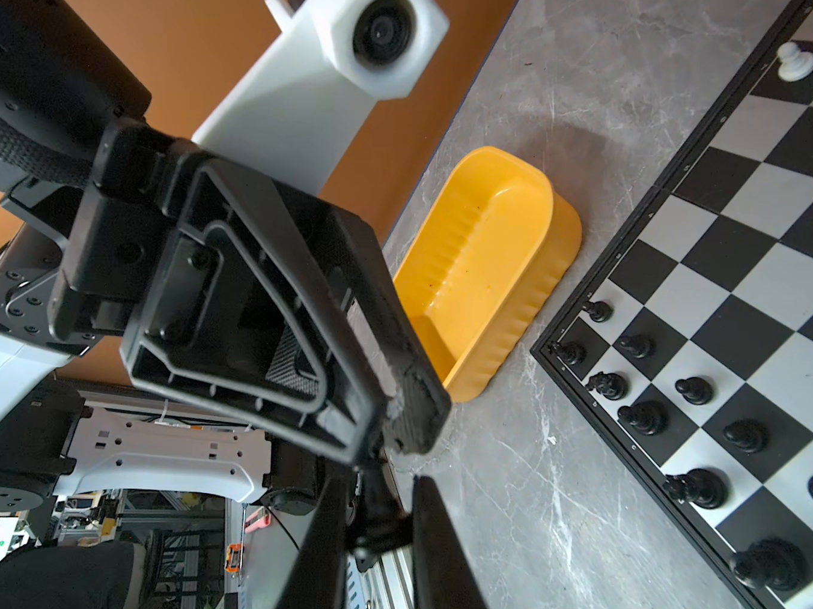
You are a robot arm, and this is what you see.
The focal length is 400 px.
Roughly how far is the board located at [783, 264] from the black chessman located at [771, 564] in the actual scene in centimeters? 14.9 centimetres
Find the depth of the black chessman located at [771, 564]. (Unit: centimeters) 19.8 centimetres
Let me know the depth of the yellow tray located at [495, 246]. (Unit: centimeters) 46.0 centimetres
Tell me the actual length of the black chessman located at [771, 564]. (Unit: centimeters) 3.6 centimetres
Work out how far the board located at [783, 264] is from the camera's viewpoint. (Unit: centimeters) 23.4 centimetres
